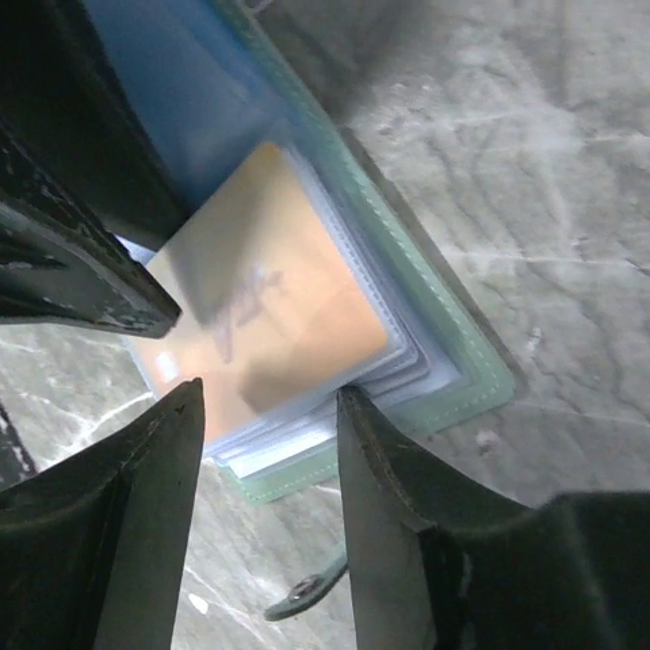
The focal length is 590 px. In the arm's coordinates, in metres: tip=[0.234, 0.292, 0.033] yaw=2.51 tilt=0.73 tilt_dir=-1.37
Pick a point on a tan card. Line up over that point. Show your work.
Tan card: at (280, 328)
Spot straight below the gripper: (275, 389)
Offset right in the picture ≈ 0.000 m
Offset up in the picture ≈ 0.016 m
Picture right, in the arm's axes = (cos(yaw), sin(yaw)) = (cos(2.51), sin(2.51)) = (-0.807, 0.590)
Picture up, in the arm's axes = (-sin(yaw), cos(yaw)) = (-0.590, -0.807)
Move = offset right × picture right + offset up × picture up = 0.000 × (-0.807, 0.590) + 0.016 × (-0.590, -0.807) = (-0.009, -0.013) m
Target = tip + move = (0.234, 0.292) + (-0.009, -0.013) = (0.225, 0.279) m
Length of the move = √((-0.009)² + (-0.013)²) = 0.016 m
Already lined up (within 0.02 m)? 0.016 < 0.02, so yes
